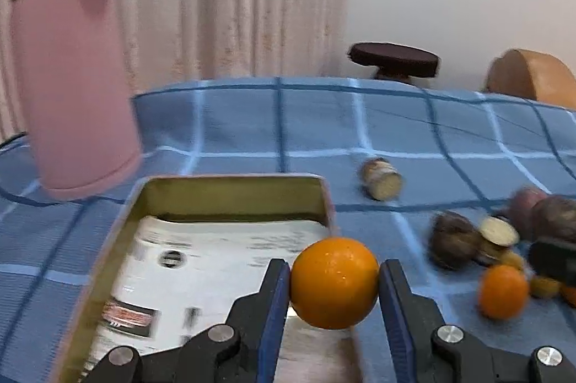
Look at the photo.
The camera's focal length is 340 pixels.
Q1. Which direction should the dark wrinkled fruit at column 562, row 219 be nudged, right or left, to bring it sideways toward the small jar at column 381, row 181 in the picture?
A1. left

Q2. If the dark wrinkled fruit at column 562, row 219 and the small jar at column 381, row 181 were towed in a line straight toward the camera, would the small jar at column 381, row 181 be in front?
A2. no

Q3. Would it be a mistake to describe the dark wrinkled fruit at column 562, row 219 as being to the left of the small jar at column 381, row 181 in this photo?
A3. yes

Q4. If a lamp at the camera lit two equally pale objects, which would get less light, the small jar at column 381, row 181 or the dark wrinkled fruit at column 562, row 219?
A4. the small jar

